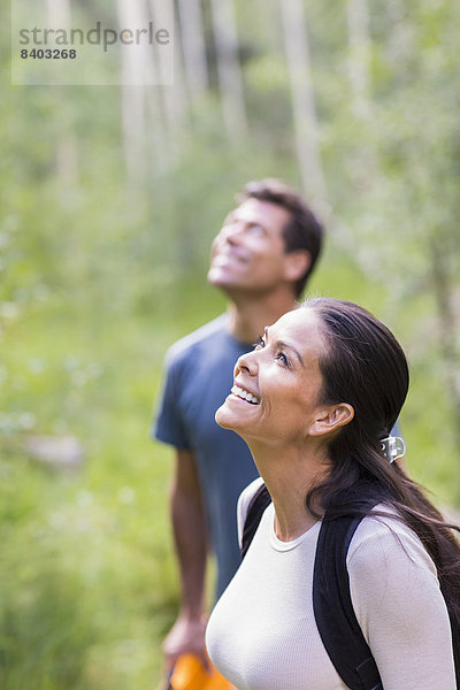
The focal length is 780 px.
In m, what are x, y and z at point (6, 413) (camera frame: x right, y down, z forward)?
(-0.89, 0.27, 3.11)

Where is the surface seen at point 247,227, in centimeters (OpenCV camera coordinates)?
(6, -38, 252)

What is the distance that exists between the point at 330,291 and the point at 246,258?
0.45 m

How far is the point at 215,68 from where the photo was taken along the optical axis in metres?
16.1

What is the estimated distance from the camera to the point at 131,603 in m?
3.93

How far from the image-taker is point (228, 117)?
45.6 feet

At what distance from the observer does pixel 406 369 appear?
1.43 metres

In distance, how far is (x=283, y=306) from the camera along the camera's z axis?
246cm

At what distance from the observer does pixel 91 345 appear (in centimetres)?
706

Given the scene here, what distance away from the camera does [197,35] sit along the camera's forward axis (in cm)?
1477

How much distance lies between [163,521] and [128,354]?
2753mm

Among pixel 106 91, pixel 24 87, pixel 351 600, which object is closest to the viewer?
pixel 351 600

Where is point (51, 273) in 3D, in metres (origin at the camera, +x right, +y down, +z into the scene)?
(-1.56, -0.63, 6.79)

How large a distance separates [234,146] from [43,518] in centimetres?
948

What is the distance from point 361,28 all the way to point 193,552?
8501mm

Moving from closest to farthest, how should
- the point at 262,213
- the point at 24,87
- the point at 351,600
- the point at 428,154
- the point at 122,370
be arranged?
the point at 351,600 → the point at 262,213 → the point at 428,154 → the point at 24,87 → the point at 122,370

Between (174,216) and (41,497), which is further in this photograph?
(174,216)

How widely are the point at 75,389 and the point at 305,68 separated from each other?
33.2 feet

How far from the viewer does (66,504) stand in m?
4.57

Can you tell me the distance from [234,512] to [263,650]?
930 millimetres

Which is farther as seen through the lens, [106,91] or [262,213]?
[106,91]

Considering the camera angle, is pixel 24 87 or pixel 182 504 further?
pixel 24 87

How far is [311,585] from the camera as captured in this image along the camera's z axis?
1349mm
